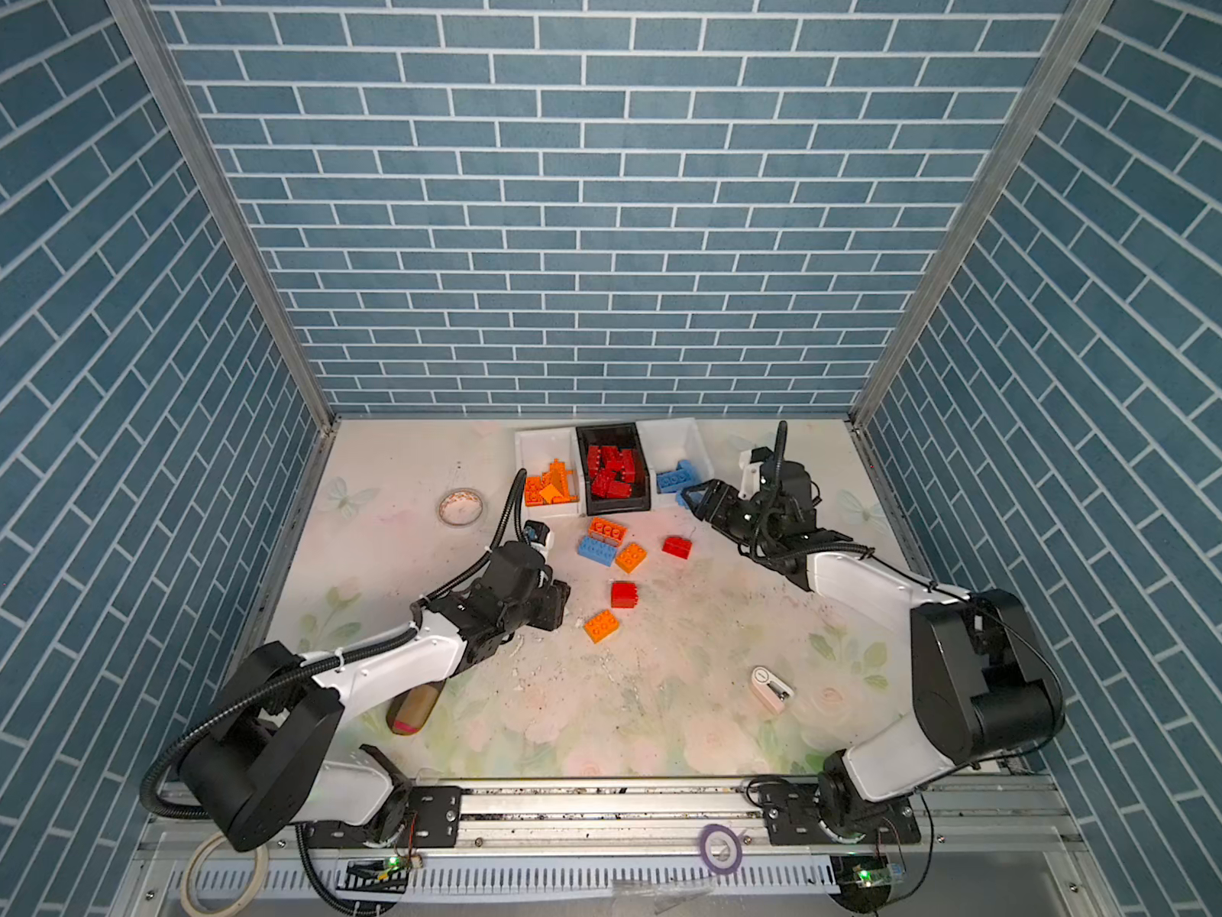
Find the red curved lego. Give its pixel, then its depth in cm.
(671, 545), 102.0 cm
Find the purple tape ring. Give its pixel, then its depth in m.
(721, 850), 0.731 m
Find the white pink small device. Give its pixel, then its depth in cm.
(770, 688), 84.6 cm
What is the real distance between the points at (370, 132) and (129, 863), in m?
1.040
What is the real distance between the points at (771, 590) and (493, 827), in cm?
57.0
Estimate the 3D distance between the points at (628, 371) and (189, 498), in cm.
80.4
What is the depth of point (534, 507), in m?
1.053
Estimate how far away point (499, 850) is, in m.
0.738
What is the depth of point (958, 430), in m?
0.970
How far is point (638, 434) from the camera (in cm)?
110.1
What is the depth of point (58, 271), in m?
0.616
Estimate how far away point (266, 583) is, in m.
1.030
